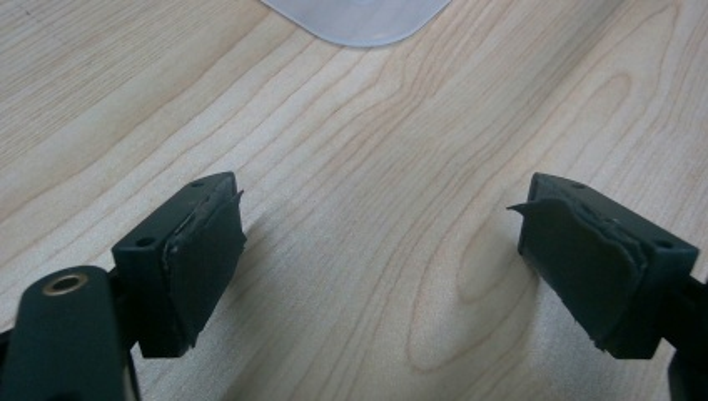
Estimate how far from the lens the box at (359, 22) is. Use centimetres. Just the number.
13.9

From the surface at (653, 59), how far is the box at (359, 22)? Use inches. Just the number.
4.3

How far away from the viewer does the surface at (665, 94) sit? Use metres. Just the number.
0.126

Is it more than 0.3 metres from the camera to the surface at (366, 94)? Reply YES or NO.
NO.

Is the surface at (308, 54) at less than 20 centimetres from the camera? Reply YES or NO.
YES.

